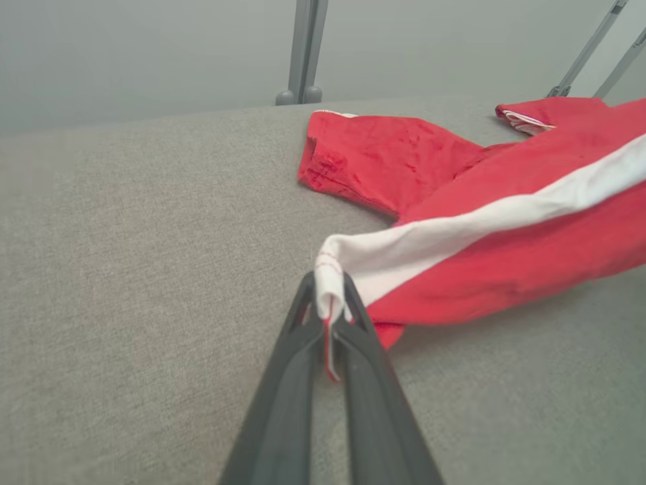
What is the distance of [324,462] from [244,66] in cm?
61.0

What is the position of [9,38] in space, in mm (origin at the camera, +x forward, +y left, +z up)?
(400, 397, 258)

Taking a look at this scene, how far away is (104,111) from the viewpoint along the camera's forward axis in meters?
0.525

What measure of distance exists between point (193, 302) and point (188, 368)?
0.038m

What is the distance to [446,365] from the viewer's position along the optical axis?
0.658 feet

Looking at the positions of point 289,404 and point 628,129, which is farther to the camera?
point 628,129

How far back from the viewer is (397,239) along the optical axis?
4.39 inches

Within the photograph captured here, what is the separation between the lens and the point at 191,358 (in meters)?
0.176

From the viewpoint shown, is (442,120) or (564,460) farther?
(442,120)

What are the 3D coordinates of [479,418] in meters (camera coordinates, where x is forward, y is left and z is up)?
(0.188, -0.089, -0.101)

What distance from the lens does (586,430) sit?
0.652ft

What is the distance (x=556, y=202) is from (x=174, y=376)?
19.1cm

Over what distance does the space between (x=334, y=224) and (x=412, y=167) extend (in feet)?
0.299

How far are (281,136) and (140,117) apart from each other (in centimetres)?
37.0

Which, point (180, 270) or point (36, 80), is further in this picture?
point (36, 80)

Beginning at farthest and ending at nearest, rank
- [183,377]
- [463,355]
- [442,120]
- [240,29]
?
1. [240,29]
2. [442,120]
3. [463,355]
4. [183,377]

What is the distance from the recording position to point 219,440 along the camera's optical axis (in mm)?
156

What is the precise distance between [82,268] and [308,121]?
249 millimetres

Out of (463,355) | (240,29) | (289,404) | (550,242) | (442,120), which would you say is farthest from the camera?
(240,29)

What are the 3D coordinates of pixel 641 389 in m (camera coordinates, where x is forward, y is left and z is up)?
(0.226, -0.230, -0.107)

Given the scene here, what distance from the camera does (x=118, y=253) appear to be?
0.210m

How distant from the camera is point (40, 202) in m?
0.232

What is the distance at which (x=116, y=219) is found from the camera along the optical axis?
22.9cm
